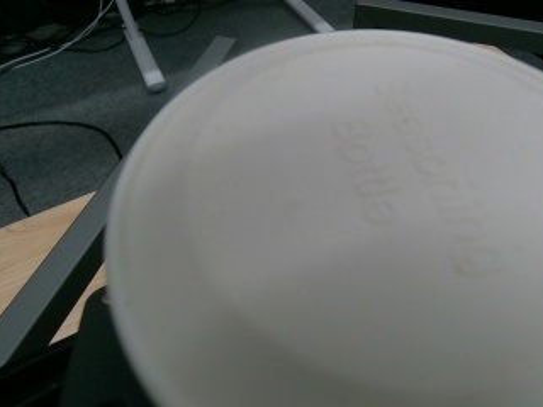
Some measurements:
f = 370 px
- depth of the spot at pixel (24, 126) (feet): 5.1
- depth at the spot at pixel (172, 55) (feet): 6.0
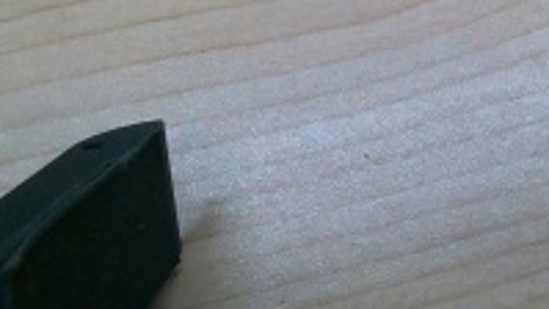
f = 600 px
- depth of the spot at pixel (266, 86) (feet): 0.5
- depth at the spot at pixel (337, 48) (feet): 0.5
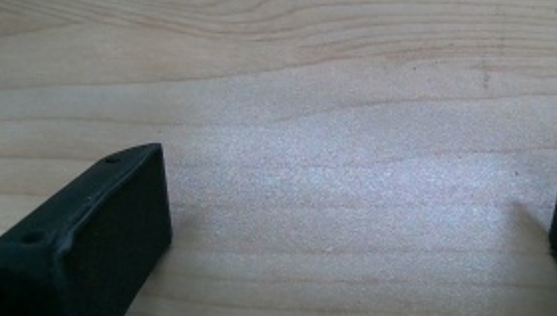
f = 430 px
- depth of the spot at pixel (339, 219) (feet): 0.4
- depth at the spot at pixel (102, 8) (feet): 0.5
